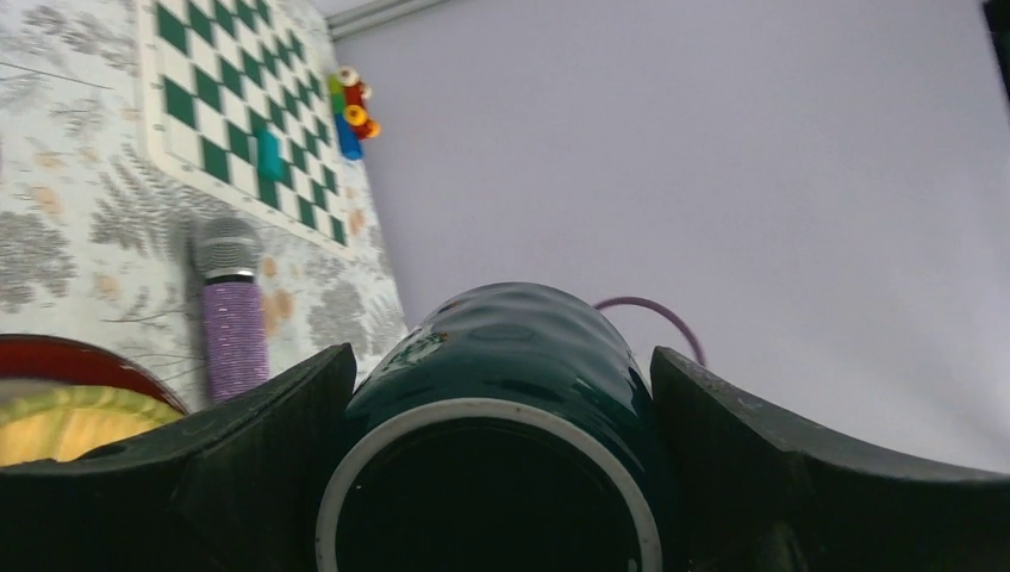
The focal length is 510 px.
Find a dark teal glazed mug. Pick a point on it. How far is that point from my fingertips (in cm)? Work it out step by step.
Where the fingertips would meet: pixel (500, 356), depth ≈ 14.9 cm
Dark teal glazed mug: pixel (499, 473), depth ≈ 9.7 cm
Forward = object depth − fingertip depth = 9.7 − 14.9 = -5.2 cm
Right of the fingertips ≈ 0.1 cm
Down from the fingertips ≈ 1.6 cm
Total distance = √(forward² + right² + down²) = √((-5.2)² + 0.1² + 1.6²) = 5.4 cm
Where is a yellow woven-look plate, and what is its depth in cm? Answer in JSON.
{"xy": [61, 422], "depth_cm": 20.7}
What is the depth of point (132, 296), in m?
0.34
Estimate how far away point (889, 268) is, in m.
0.78
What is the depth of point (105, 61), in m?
0.37
